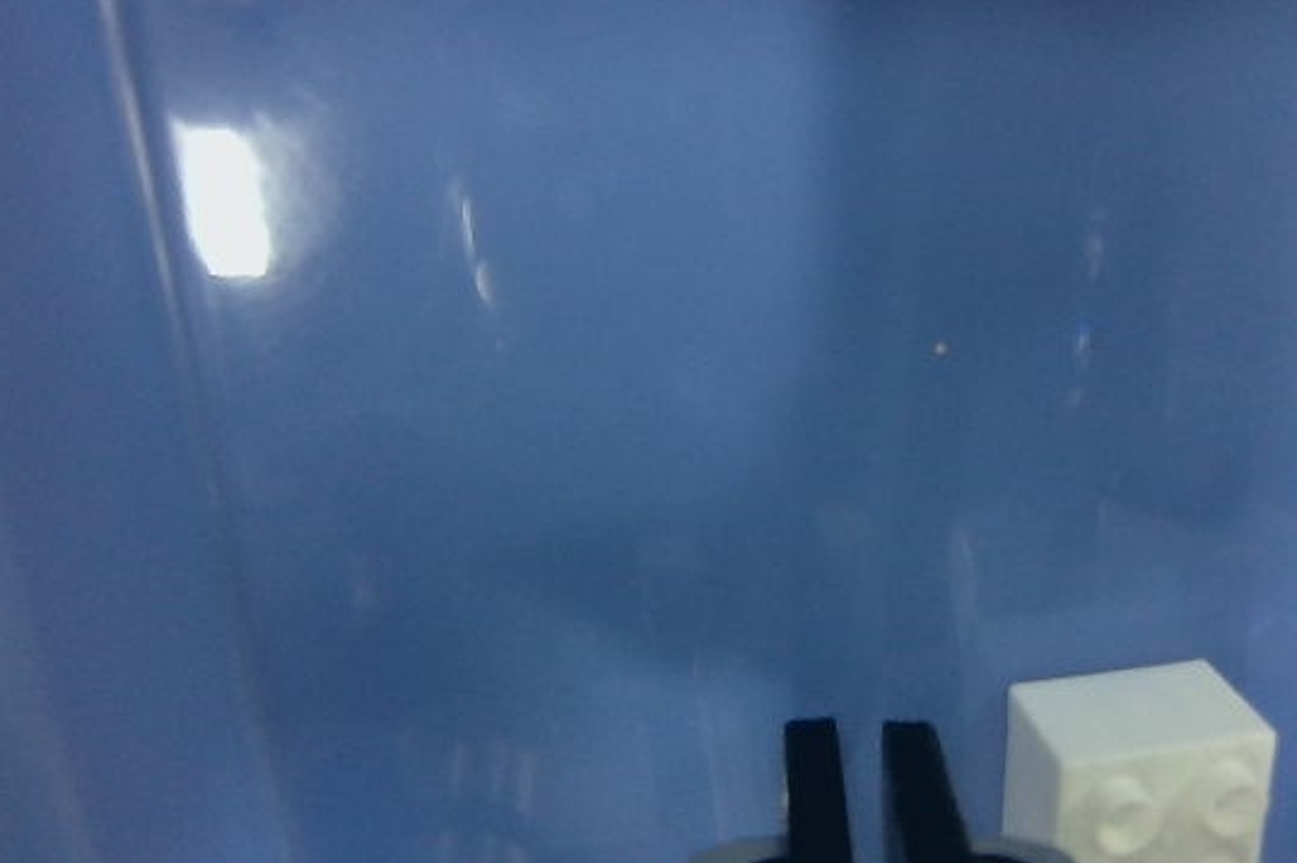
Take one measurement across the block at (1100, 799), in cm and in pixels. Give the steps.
True size ≈ 3.8 cm
Endpoints: (1004, 812), (1269, 777)
Apparent size = sqrt((1269 - 1004)^2 + (812 - 777)^2) = 267 px
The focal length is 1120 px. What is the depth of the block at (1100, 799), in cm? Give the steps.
Depth = focal length * true size / apparent size = 1120 * 3.8 / 267 = 15.9 cm
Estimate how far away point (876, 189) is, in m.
0.141
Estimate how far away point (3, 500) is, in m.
0.132
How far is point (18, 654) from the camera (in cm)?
13.9
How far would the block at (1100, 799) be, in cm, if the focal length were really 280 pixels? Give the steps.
Depth = focal length * true size / apparent size = 280 * 3.8 / 267 = 4.0 cm
